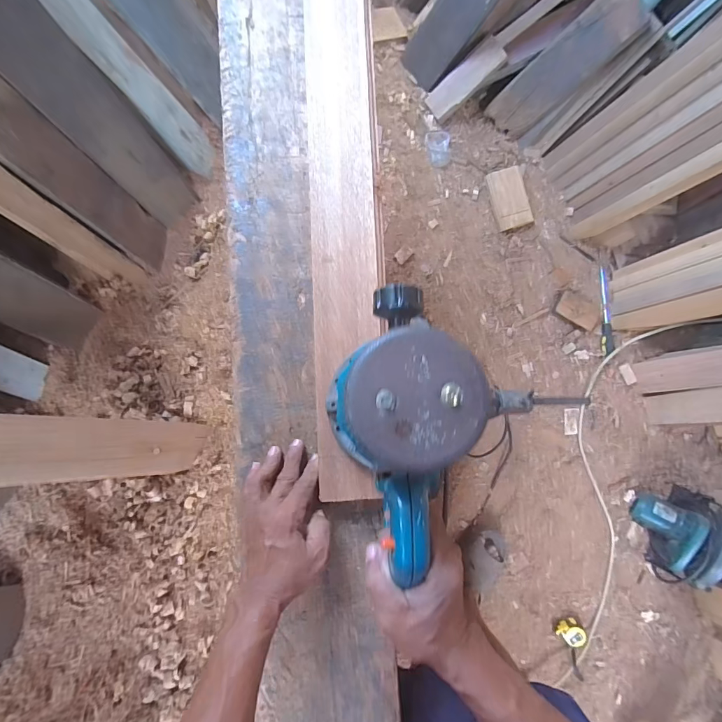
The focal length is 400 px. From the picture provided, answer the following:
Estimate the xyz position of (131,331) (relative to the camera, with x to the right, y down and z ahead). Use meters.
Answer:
(-0.516, -0.064, 0.918)

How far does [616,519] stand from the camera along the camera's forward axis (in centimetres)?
108.3

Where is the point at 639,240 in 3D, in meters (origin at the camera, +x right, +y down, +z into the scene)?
(0.817, -0.351, 1.138)

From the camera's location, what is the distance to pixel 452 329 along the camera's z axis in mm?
1143

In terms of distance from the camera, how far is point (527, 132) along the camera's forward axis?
113.6 centimetres

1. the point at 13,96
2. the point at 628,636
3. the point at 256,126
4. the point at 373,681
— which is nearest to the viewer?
the point at 373,681

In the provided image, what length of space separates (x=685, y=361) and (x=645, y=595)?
26.18 inches

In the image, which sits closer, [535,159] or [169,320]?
[169,320]

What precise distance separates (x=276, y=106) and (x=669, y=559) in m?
1.376

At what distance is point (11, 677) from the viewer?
0.643 m

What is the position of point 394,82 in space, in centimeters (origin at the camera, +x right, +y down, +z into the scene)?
(10.1, -79.8, 115.1)

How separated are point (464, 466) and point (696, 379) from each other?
650mm

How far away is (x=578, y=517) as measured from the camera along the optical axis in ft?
3.585

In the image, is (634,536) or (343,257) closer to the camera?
(343,257)

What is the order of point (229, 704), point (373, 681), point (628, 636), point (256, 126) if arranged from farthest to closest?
point (628, 636), point (256, 126), point (373, 681), point (229, 704)

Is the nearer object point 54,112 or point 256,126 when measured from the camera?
point 256,126

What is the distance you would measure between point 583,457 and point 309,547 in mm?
994

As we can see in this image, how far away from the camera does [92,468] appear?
749mm

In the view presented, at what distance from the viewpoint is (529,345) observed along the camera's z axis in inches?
45.60

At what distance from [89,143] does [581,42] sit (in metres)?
1.130

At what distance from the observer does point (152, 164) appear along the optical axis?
0.873 meters

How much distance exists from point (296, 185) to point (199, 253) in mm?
566

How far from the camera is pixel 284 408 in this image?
504mm
